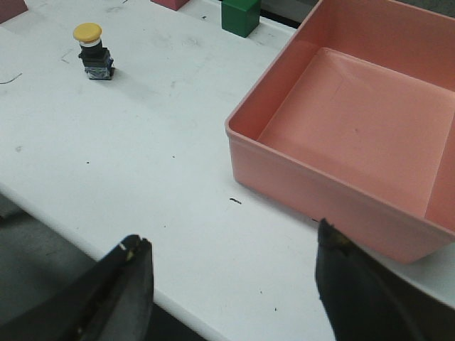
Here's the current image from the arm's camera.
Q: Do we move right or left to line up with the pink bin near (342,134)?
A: Right
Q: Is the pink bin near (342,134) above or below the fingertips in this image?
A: Above
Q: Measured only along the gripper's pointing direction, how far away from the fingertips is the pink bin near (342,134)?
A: 35.7 centimeters
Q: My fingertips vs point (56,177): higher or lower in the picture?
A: Lower
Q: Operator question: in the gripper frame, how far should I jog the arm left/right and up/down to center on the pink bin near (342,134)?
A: 15.1 centimeters right, then 6.0 centimeters down
